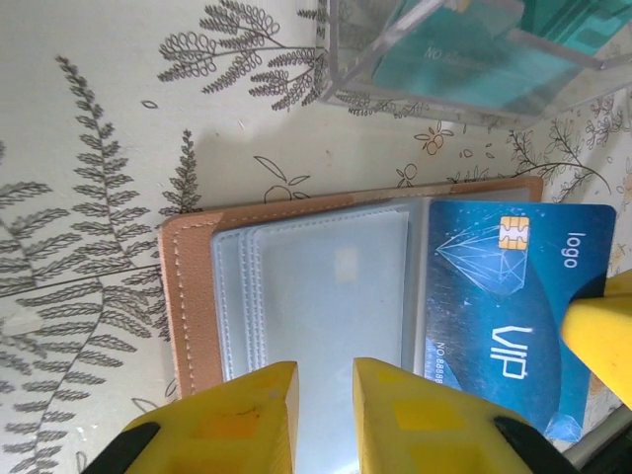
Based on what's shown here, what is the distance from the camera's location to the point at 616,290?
121 millimetres

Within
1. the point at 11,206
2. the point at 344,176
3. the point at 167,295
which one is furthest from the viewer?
the point at 344,176

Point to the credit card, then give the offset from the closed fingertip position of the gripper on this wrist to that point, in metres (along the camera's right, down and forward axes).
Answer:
(513,296), offset (0.064, -0.014, 0.035)

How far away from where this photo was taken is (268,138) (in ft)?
0.350

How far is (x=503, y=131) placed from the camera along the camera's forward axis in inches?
6.27

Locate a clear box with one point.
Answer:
(464,69)

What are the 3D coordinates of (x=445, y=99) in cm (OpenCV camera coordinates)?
(4.2, -4.6, 12.8)

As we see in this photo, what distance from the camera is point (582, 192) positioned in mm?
205

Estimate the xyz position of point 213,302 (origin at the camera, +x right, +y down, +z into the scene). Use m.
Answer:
(-0.029, 0.018, 0.106)

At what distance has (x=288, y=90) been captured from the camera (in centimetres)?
10.7

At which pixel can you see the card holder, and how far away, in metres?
(193,296), 0.104 metres

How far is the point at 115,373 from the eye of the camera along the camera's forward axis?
99mm

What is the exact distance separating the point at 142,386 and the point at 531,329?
0.404ft

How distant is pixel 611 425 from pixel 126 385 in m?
0.384

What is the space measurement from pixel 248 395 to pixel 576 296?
0.108 metres

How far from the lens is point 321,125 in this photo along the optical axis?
114mm

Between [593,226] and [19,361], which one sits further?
[593,226]

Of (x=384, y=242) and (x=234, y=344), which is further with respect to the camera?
(x=384, y=242)

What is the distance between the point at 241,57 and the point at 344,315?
83mm

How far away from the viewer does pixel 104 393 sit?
0.099 metres
